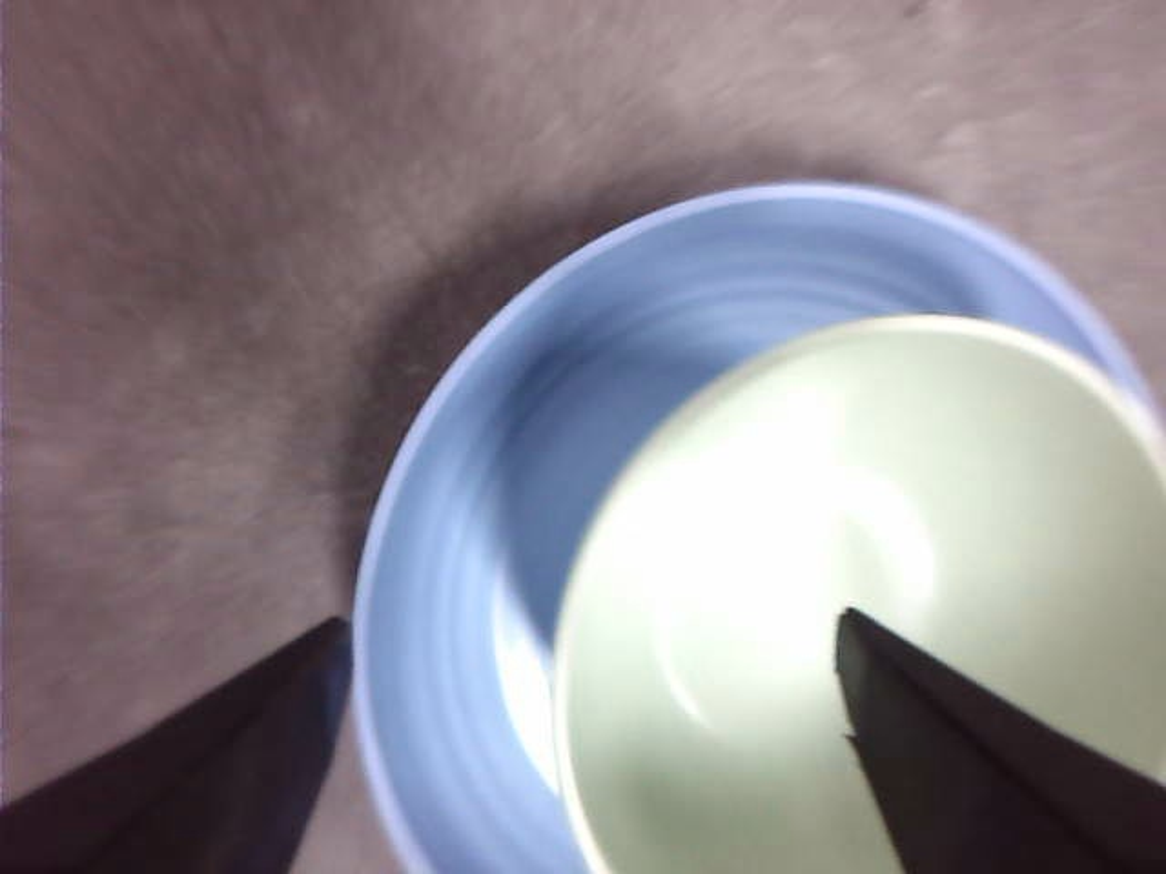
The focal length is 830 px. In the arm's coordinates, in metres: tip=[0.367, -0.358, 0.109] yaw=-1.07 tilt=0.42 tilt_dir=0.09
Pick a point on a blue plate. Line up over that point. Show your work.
Blue plate: at (512, 454)
Spot straight below the gripper: (579, 607)
Error right in the picture ≈ -0.009 m
Error up in the picture ≈ 0.028 m
Picture right, in the arm's axes = (cos(yaw), sin(yaw)) = (cos(-1.07), sin(-1.07)) = (0.480, -0.877)
Picture up, in the arm's axes = (-sin(yaw), cos(yaw)) = (0.877, 0.480)
Move = error right * picture right + error up * picture up = -0.009 * (0.480, -0.877) + 0.028 * (0.877, 0.480) = (0.020, 0.021) m
Goal = tip + move = (0.367, -0.358) + (0.020, 0.021) = (0.387, -0.337) m
Distance to move = sqrt(0.020^2 + 0.021^2) = 0.029 m
Lined up before the move (within 0.02 m)? 0.029 >= 0.02, so no
